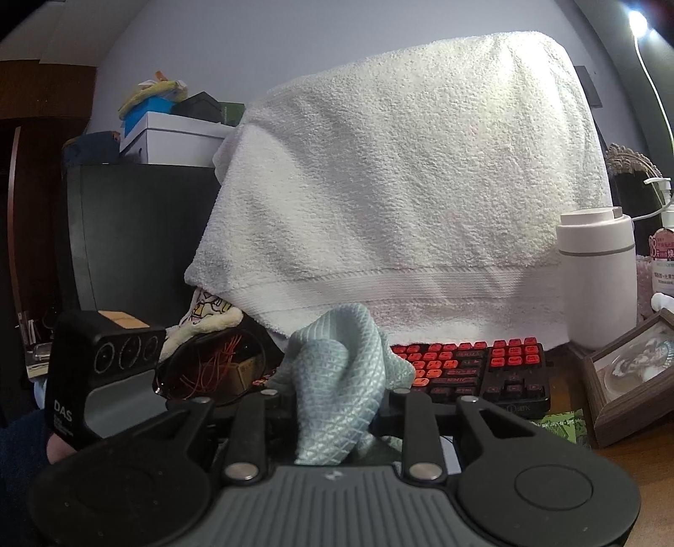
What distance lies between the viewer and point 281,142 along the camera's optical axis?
387 millimetres

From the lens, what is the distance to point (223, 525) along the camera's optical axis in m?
0.041

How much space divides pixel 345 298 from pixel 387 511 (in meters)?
0.346

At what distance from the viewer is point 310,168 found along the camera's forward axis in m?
0.380

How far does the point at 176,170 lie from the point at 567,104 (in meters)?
0.597

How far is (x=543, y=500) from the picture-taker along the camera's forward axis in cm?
4.1

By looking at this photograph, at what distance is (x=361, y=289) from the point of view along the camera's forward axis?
1.259ft

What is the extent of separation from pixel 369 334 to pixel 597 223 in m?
0.242

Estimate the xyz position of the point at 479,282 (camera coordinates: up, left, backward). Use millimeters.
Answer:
(27, -169, -337)

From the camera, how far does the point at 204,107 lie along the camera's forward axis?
0.493 meters

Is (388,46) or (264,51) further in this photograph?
(264,51)

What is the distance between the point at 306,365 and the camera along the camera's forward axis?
0.371 feet

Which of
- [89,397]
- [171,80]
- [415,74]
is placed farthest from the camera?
[171,80]

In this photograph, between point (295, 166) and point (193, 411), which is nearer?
point (193, 411)

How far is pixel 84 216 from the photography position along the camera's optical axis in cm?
32.3

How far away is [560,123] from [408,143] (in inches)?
7.67

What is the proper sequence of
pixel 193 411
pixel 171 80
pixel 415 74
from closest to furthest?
1. pixel 193 411
2. pixel 415 74
3. pixel 171 80

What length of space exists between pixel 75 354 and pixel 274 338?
0.993 feet

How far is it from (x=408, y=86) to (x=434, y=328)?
0.304 m

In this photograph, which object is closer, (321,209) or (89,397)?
(89,397)

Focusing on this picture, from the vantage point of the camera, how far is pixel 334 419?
0.093m

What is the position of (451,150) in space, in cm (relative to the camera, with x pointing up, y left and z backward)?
(18.0, -13.5, -31.2)

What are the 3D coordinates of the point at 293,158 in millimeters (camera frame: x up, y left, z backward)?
(198, 54, -385)
